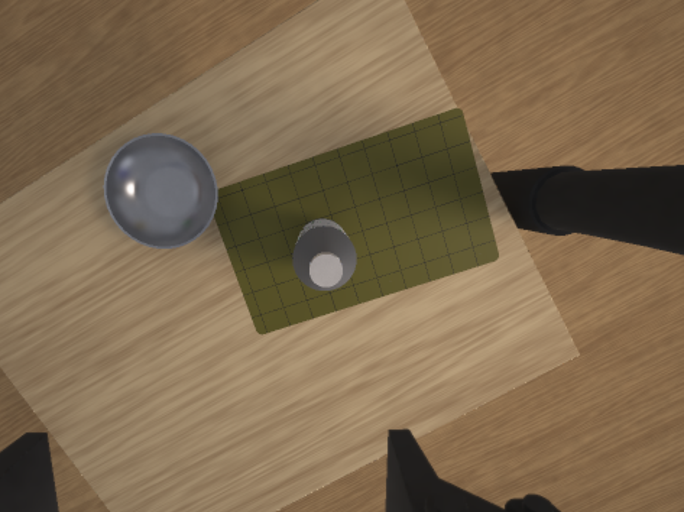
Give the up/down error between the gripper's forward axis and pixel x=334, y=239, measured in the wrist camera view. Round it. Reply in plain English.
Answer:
1 cm up.
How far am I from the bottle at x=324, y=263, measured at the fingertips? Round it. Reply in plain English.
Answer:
It's 28 cm.
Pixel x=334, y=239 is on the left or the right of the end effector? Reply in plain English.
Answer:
I'd say right.
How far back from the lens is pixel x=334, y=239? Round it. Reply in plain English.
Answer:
Maybe 41 cm.
